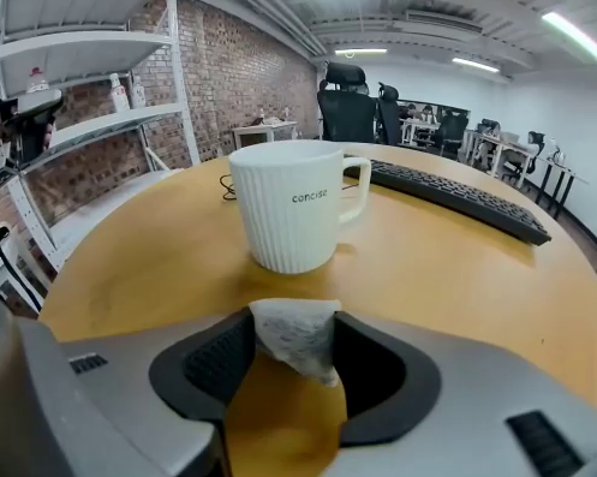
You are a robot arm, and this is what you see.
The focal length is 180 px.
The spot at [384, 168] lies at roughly 309 millimeters from the camera.
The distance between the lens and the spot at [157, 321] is 126 millimeters.
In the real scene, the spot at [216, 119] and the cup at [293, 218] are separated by 2237 millimeters, point to point.
